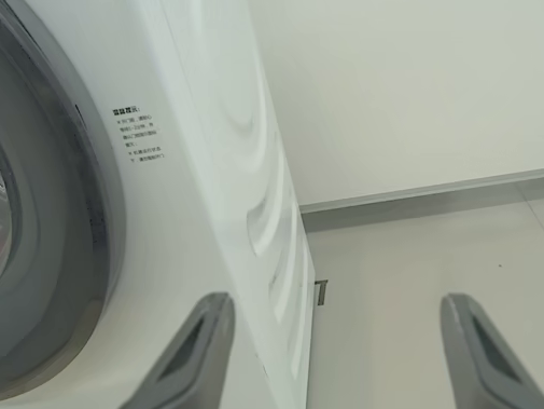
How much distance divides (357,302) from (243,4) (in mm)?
503

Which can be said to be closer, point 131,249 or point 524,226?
point 131,249

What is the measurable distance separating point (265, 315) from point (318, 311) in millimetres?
378

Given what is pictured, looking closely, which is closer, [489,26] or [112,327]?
[112,327]

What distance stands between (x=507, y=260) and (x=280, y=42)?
1.858 feet

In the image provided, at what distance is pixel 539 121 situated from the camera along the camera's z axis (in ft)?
3.386

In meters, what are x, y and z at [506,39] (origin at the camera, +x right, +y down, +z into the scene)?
(0.415, -0.289, 0.976)

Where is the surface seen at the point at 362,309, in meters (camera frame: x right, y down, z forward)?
(0.158, 0.182, 0.919)

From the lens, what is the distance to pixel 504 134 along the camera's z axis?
1047 mm

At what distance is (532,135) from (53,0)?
90.5 cm

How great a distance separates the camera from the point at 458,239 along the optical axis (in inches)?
41.88

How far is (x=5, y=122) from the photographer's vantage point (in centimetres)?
44.0

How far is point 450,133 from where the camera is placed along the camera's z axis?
41.39 inches

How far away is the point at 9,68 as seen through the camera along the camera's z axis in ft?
1.346

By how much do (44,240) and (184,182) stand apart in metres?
0.130

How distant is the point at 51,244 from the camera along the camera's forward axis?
0.476 metres

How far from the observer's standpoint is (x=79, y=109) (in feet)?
1.431

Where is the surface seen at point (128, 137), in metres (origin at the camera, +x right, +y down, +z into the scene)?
(-0.115, -0.052, 0.462)

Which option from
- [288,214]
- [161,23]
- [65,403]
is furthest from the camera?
[288,214]

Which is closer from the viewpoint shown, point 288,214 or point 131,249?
point 131,249

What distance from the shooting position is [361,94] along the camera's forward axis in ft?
3.393

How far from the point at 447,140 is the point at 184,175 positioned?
2.386 feet

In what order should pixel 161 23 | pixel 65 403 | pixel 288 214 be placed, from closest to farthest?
pixel 161 23, pixel 65 403, pixel 288 214
